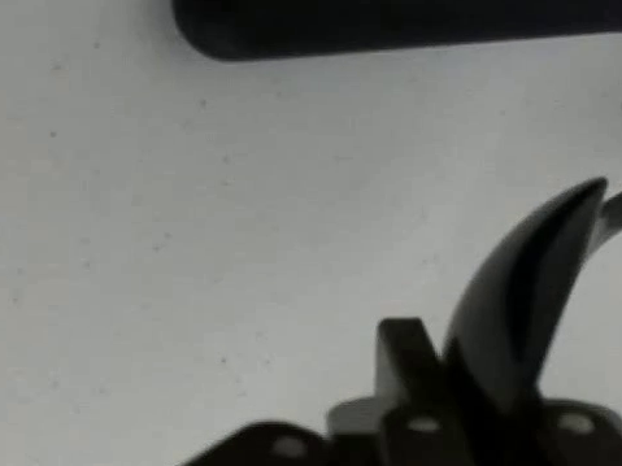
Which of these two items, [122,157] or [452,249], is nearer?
[122,157]

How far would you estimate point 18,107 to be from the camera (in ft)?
0.639

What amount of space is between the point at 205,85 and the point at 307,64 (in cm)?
2.7

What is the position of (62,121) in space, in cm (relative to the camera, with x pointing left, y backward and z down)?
(5.2, -20.1, -2.4)

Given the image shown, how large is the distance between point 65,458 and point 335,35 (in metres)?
0.121

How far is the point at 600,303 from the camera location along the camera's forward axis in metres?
0.328

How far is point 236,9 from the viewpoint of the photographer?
19.7 centimetres

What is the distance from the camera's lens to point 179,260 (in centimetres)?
22.9

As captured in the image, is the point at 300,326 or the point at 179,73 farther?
the point at 300,326

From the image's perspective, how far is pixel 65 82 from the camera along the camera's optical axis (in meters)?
0.198

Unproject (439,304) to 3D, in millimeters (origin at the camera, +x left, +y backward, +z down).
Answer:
(-38, -285, 21)

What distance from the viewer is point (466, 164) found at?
0.270 meters

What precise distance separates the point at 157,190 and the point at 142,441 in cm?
6.8

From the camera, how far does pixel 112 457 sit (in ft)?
0.784

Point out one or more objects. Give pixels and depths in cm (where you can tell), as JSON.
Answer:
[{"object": "black-handled whisk", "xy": [420, 0], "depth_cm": 21.8}, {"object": "black spoon", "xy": [517, 292]}]

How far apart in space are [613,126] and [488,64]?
0.060m

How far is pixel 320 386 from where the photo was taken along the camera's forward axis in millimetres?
270

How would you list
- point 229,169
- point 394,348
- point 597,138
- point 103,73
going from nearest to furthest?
point 394,348 < point 103,73 < point 229,169 < point 597,138
